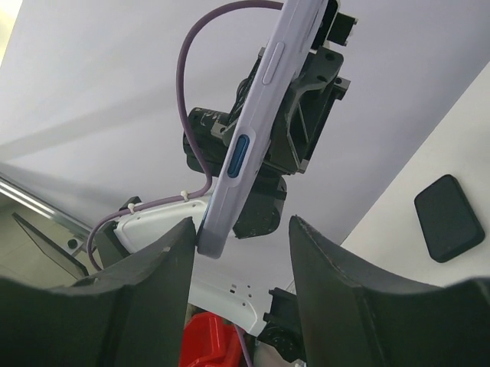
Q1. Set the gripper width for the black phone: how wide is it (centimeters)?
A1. Something like 7.3 cm.

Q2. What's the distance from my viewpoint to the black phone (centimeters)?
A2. Estimated at 41.6 cm.

